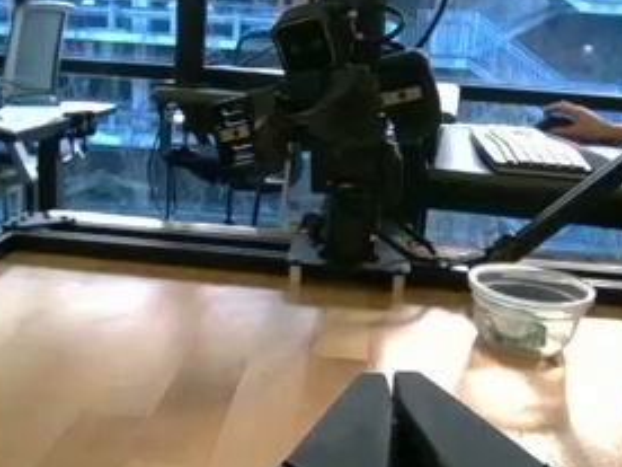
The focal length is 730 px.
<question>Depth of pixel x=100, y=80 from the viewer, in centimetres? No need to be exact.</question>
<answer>335 cm.</answer>
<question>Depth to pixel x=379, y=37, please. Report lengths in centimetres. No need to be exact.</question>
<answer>64 cm.</answer>
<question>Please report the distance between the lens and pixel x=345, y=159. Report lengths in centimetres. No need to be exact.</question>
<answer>72 cm.</answer>
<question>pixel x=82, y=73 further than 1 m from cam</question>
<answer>Yes.</answer>
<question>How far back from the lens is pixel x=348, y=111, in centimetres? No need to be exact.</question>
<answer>57 cm.</answer>
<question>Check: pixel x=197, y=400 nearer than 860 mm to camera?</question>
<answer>Yes.</answer>
